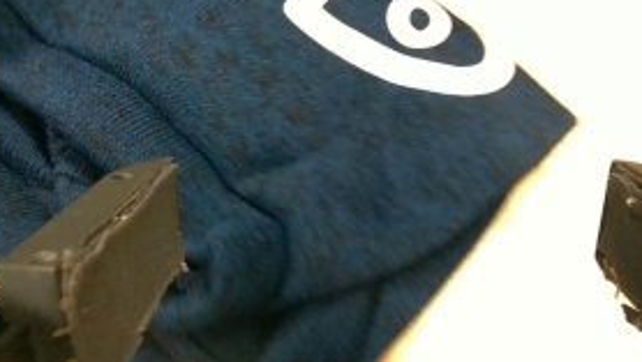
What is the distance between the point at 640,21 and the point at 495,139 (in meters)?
0.111

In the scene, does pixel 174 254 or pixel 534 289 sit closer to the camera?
pixel 174 254

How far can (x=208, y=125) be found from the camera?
164mm

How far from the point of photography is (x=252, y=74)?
0.173 meters

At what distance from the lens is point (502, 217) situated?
17.9 centimetres

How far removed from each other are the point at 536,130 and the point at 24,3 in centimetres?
19.9

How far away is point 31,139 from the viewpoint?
0.178m

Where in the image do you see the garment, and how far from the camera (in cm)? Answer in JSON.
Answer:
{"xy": [239, 84], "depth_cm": 17.1}

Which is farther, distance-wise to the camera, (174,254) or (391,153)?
(391,153)

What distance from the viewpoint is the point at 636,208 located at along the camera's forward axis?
0.079 meters

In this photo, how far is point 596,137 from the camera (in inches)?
7.60

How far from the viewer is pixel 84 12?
0.611 feet

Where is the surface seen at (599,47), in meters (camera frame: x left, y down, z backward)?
(-0.123, -0.059, -0.213)

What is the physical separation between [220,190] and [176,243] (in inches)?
2.63

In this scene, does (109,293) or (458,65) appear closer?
(109,293)

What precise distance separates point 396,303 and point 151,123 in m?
0.099

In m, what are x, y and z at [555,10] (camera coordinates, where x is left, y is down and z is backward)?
(-0.108, -0.079, -0.222)

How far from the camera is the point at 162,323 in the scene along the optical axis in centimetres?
14.6
